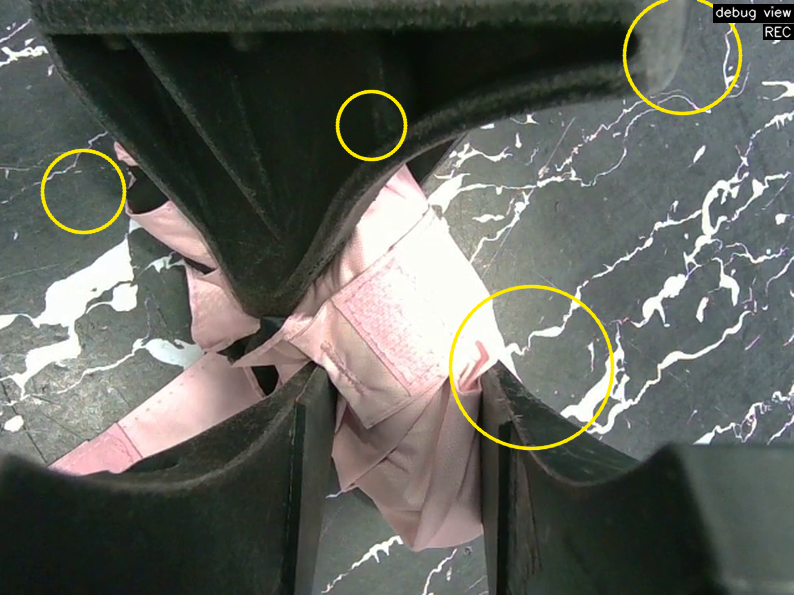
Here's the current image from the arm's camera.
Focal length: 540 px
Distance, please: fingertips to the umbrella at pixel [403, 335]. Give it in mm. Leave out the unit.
29
